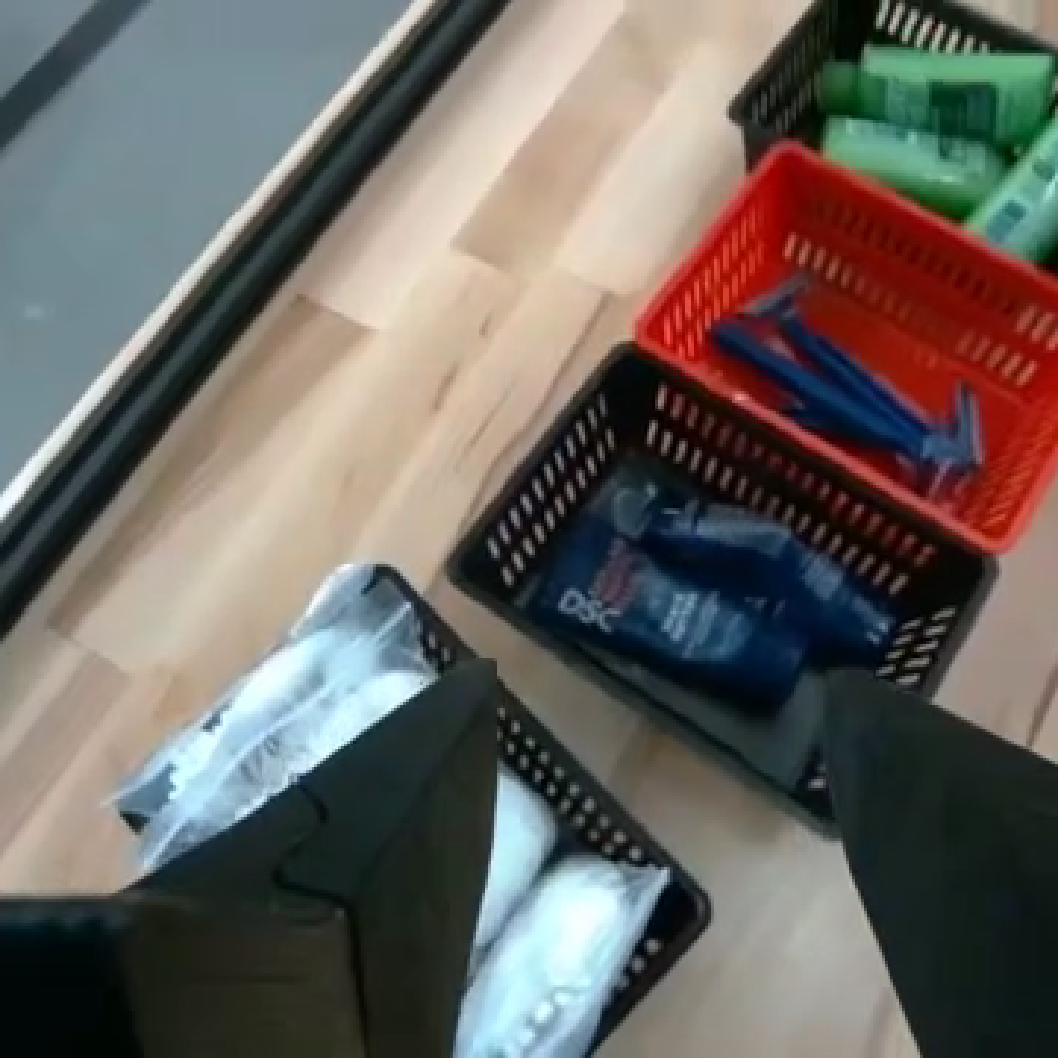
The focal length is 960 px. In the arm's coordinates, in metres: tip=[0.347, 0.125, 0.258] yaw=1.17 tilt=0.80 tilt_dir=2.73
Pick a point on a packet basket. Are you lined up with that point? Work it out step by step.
Packet basket: pixel (656, 853)
Going straight down, the gripper lands at: (603, 882)
Offset right in the picture: about 0.017 m
Offset up in the picture: about 0.009 m
Picture right, in the arm's axes = (cos(yaw), sin(yaw)) = (cos(1.17), sin(1.17)) = (0.390, 0.921)
Picture up, in the arm's axes = (-sin(yaw), cos(yaw)) = (-0.921, 0.390)
Move = offset right * picture right + offset up * picture up = 0.017 * (0.390, 0.921) + 0.009 * (-0.921, 0.390) = (-0.002, 0.019) m
Goal = tip + move = (0.347, 0.125) + (-0.002, 0.019) = (0.345, 0.144) m
Length of the move = sqrt((-0.002)^2 + 0.019^2) = 0.019 m
Lined up (within 0.02 m)? 0.019 < 0.02, so yes
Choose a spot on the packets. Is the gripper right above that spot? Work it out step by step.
Packets: pixel (324, 706)
Going straight down, the gripper lands at: (603, 882)
Offset right in the picture: about -0.085 m
Offset up in the picture: about 0.049 m
Picture right, in the arm's axes = (cos(yaw), sin(yaw)) = (cos(1.17), sin(1.17)) = (0.390, 0.921)
Picture up, in the arm's axes = (-sin(yaw), cos(yaw)) = (-0.921, 0.390)
Move = offset right * picture right + offset up * picture up = -0.085 * (0.390, 0.921) + 0.049 * (-0.921, 0.390) = (-0.078, -0.059) m
Goal = tip + move = (0.347, 0.125) + (-0.078, -0.059) = (0.269, 0.066) m
Length of the move = sqrt((-0.078)^2 + (-0.059)^2) = 0.098 m
Lined up (within 0.02 m)? 0.098 >= 0.02, so no
